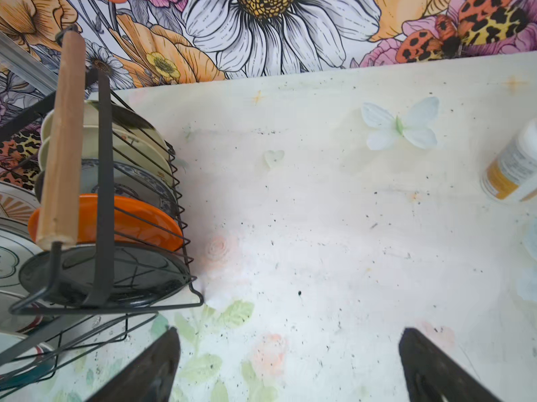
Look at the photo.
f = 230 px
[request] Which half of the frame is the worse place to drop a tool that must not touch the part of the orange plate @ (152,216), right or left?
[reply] Left.
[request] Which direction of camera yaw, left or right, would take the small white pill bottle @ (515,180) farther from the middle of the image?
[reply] Left.
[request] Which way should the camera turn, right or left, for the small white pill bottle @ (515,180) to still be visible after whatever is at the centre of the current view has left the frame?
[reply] Right.
